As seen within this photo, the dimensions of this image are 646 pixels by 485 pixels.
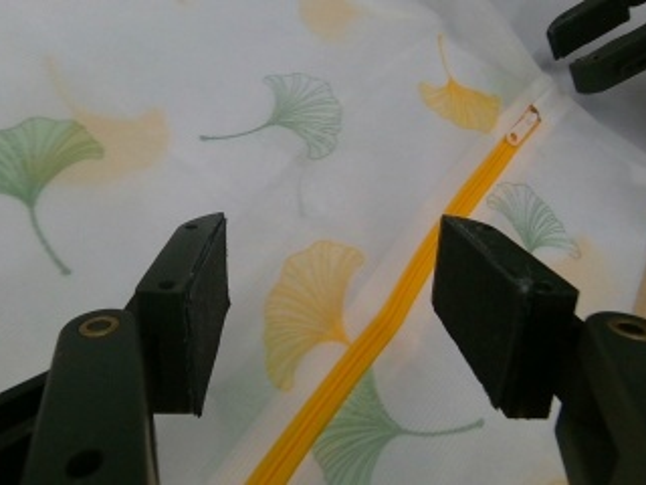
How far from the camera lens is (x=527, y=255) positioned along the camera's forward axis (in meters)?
0.086

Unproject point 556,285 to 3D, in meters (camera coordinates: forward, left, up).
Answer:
(0.075, -0.038, -0.007)

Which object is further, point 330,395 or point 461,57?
point 461,57

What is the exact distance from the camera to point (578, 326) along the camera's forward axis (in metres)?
0.075

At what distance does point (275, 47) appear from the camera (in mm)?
208

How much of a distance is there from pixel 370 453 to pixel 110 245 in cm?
12.0

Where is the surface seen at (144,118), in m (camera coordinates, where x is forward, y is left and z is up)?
(0.173, 0.073, 0.051)

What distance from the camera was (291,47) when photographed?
8.31 inches

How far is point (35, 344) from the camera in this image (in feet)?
0.442

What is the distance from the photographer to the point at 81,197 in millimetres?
155

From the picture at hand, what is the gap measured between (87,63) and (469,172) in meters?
0.179

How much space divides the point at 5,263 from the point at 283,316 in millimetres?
98

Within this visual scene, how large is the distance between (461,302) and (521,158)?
6.63 inches

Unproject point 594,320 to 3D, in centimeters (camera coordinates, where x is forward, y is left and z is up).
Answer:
(7.2, -4.2, -1.2)

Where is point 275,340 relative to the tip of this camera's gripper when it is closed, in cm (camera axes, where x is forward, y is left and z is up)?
(4.9, 1.9, -3.4)

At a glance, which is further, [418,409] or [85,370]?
[418,409]

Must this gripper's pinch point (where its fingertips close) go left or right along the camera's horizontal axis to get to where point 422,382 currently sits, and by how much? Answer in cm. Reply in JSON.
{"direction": "right", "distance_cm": 3.8}

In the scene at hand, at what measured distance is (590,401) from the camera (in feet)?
0.224

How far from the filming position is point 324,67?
0.213 meters

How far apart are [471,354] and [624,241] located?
196mm

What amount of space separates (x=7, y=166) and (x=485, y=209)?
0.665 ft

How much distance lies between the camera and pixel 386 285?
0.183 metres

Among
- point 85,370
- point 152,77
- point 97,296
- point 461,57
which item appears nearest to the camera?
point 85,370

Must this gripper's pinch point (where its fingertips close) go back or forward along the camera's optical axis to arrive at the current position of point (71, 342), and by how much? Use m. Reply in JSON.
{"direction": "back", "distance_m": 0.048}

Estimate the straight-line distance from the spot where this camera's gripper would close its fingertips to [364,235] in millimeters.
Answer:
78

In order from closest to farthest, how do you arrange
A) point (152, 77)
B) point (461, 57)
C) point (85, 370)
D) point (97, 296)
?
point (85, 370), point (97, 296), point (152, 77), point (461, 57)
